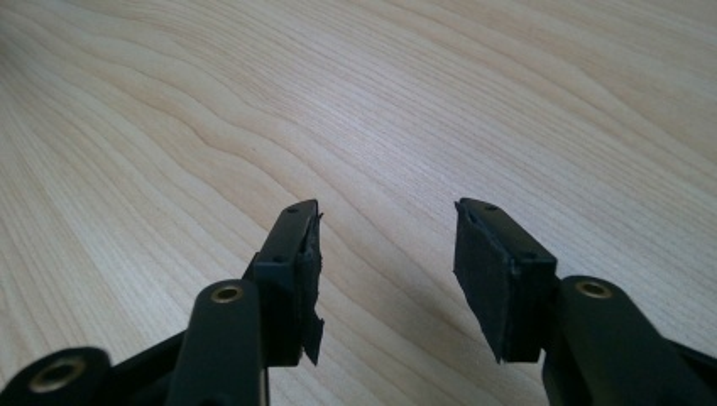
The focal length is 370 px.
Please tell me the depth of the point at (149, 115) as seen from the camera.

roughly 7.3 in

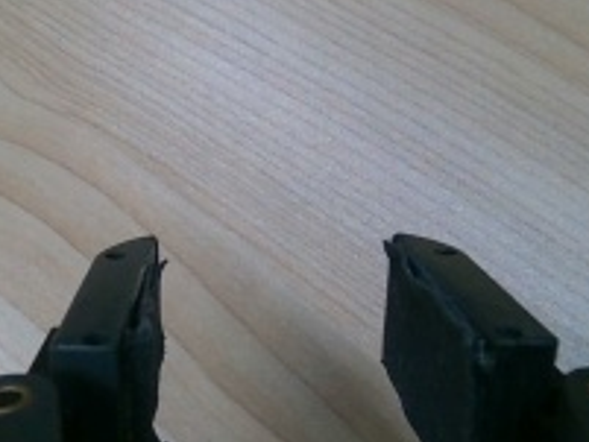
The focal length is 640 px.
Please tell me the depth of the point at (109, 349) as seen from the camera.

roughly 2.7 in

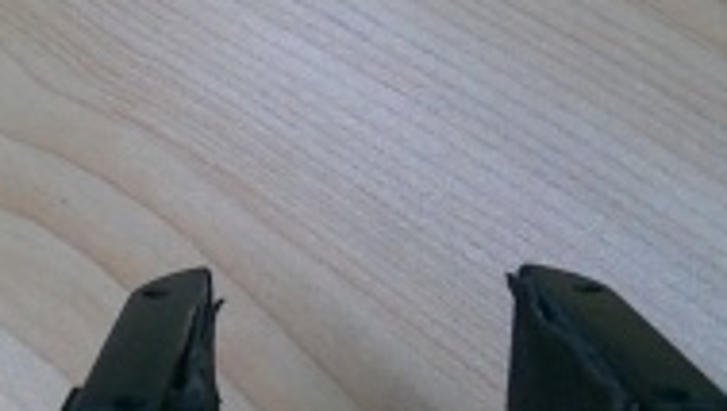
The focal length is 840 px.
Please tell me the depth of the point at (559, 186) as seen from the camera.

roughly 6.0 in

